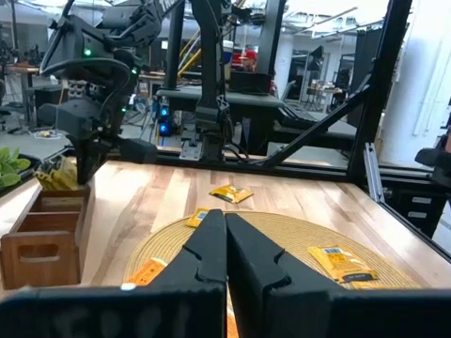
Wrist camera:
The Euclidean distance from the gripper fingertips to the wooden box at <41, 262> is 11.3in.
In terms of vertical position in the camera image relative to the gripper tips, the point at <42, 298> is further down.
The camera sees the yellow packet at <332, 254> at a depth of 17.6in.
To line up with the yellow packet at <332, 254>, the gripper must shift right.
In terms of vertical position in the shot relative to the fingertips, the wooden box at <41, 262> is further down.
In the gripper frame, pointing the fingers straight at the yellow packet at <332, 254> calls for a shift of 7.2in right and 8.3in down.
